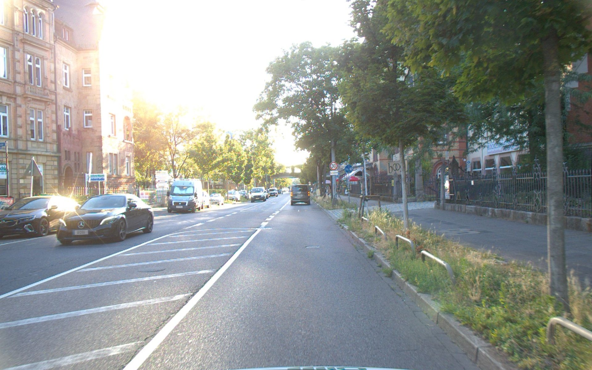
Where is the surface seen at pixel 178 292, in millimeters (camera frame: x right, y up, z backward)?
(-1812, -1562, -7410)

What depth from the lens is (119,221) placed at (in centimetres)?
1504

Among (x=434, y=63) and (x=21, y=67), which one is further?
(x=21, y=67)

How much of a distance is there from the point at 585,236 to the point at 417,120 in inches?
188

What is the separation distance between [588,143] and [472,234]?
12.0 meters

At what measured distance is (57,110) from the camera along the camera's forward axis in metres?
40.2

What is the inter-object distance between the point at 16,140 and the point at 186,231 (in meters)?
24.4

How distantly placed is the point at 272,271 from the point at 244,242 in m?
4.93

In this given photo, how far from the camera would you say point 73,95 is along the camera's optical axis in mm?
43369

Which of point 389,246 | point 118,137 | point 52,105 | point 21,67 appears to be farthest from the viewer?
point 118,137

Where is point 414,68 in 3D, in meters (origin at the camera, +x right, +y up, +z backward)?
(1.34, 1.28, -5.88)

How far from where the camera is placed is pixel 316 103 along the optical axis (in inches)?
1513

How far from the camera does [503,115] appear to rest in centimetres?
2189

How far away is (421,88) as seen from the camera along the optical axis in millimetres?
9547

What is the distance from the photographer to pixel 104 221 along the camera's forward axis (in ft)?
48.8

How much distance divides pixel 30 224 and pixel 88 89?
29657 mm

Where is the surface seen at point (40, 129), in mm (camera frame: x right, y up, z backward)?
(-20154, 3897, -38611)

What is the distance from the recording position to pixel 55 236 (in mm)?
18765

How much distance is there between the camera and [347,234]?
16210 mm

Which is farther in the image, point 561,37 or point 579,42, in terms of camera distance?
point 579,42

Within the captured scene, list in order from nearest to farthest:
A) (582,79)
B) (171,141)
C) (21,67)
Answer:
1. (582,79)
2. (21,67)
3. (171,141)

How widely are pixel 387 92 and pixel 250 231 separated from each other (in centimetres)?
867

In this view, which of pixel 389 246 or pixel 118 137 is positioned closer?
pixel 389 246
